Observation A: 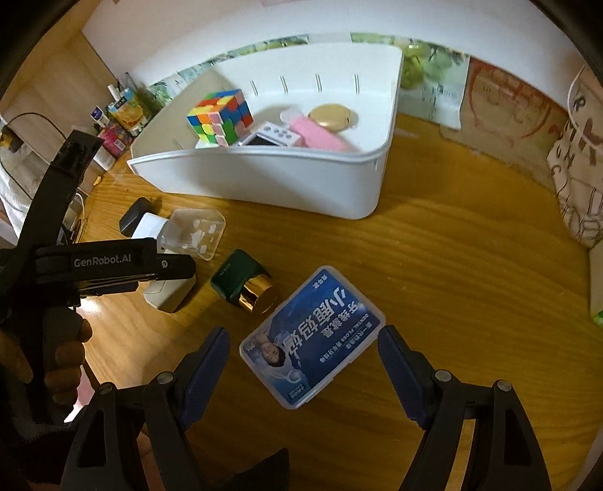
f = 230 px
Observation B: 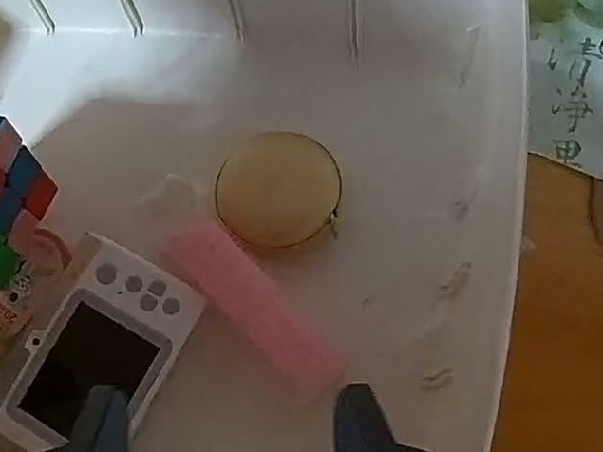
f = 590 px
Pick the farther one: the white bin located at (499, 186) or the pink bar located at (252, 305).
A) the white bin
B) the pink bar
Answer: B) the pink bar
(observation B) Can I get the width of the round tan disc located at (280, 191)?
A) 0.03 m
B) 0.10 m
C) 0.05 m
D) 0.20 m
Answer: C) 0.05 m
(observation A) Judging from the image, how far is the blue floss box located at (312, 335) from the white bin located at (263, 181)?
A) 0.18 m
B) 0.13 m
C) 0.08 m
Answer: B) 0.13 m
